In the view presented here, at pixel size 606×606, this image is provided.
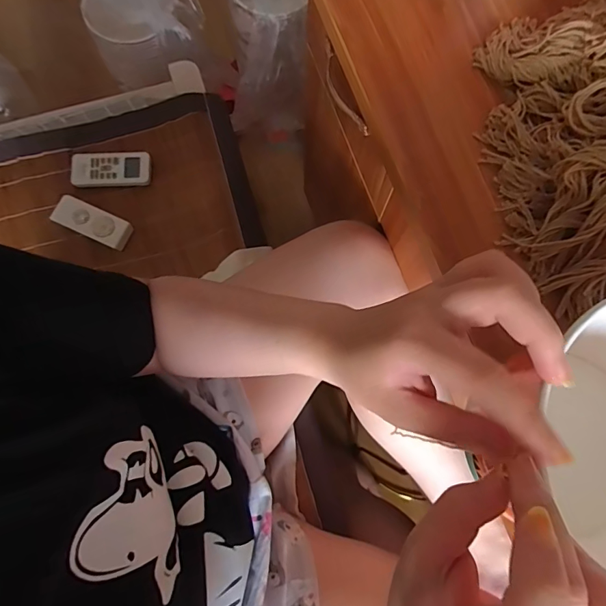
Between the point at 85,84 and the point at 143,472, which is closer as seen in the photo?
the point at 143,472

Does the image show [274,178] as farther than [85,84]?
No

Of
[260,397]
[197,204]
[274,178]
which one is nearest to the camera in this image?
[260,397]

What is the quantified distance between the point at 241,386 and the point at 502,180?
35.0 cm

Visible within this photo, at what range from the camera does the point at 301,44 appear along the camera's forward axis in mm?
830

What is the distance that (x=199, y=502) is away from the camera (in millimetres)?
394

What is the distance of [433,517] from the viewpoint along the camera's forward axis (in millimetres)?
199

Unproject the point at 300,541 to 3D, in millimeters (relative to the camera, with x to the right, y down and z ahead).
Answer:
(-3, 290, 524)

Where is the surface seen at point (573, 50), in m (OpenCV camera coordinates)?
(0.231, -0.216, 0.368)

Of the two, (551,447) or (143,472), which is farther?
(143,472)

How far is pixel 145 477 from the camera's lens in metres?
0.333

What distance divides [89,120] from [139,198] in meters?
0.175

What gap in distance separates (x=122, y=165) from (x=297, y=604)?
2.191 feet

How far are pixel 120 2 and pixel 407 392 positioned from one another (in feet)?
2.843

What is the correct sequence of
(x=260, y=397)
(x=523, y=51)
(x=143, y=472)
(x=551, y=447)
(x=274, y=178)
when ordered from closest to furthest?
(x=551, y=447)
(x=143, y=472)
(x=523, y=51)
(x=260, y=397)
(x=274, y=178)

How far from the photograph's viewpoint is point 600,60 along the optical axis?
35.6 centimetres

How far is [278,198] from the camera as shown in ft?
3.630

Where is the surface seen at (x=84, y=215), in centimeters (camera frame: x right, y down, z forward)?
(-34.6, -13.9, 68.0)

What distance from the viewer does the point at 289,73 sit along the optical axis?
0.885 m

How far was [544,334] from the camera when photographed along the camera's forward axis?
0.185 meters

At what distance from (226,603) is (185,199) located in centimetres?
55.2

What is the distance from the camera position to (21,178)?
706 millimetres

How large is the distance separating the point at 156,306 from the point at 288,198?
2.486 feet
